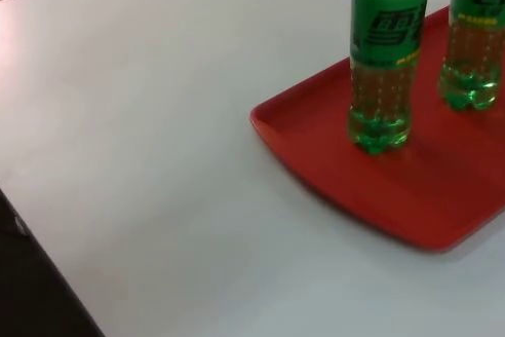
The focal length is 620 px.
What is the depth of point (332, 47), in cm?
73.9
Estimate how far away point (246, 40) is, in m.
0.760
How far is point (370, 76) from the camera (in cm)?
54.5
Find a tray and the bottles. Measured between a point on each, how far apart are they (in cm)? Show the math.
Tray: at (457, 183), depth ≈ 57.0 cm
Bottles: at (382, 79), depth ≈ 54.5 cm
Difference across the image ≈ 11.3 cm
Depth difference = 57.0 − 54.5 = 2.5 cm
Total distance = √(difference across the image² + depth difference²) = √(11.3² + 2.5²) = 11.6 cm
